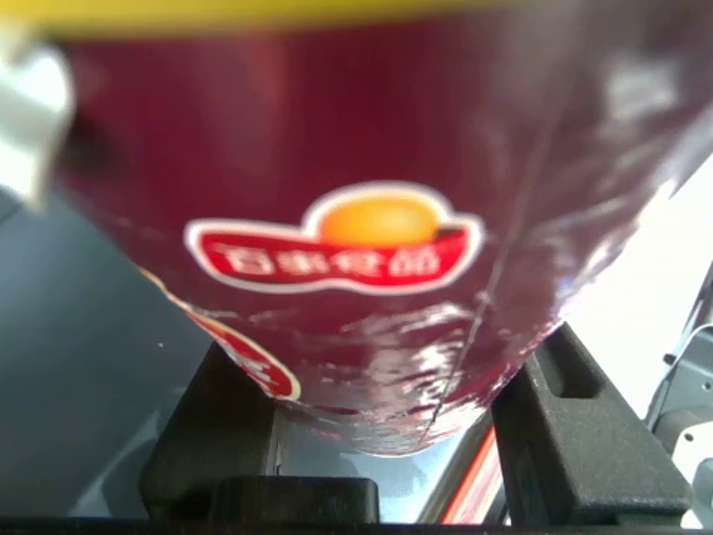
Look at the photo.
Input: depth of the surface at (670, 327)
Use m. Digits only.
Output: 0.406
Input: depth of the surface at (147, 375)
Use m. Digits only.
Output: 0.228
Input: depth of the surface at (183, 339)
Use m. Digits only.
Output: 0.239
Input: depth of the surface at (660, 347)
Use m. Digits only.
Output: 0.403
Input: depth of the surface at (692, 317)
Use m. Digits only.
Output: 0.396
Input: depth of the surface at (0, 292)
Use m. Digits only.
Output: 0.248
